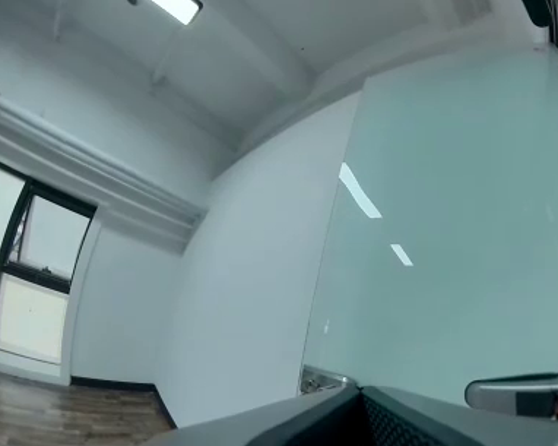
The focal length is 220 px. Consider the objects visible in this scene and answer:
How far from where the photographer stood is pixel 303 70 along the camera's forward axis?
199.9 cm

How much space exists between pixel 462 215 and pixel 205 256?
1716 mm

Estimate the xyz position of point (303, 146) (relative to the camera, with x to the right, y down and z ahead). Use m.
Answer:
(0.126, -0.446, 1.305)

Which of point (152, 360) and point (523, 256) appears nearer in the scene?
point (523, 256)

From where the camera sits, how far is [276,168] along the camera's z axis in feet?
4.70

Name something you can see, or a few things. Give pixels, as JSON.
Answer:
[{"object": "glass door", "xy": [494, 230]}]

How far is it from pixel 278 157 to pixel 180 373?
1.68m

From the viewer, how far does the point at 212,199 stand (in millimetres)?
2283

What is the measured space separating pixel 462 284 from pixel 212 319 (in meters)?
1.31

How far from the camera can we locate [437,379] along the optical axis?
0.28 meters

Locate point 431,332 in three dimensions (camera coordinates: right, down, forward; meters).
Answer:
(0.304, 0.220, 0.338)

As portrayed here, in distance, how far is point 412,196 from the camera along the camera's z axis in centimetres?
52.0

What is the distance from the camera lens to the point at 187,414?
1.17 m

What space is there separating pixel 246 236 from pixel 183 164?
1.60m

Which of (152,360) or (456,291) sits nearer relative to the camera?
(456,291)

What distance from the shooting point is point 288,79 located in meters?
1.94

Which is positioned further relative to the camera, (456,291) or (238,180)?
(238,180)

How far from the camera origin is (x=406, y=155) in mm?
595
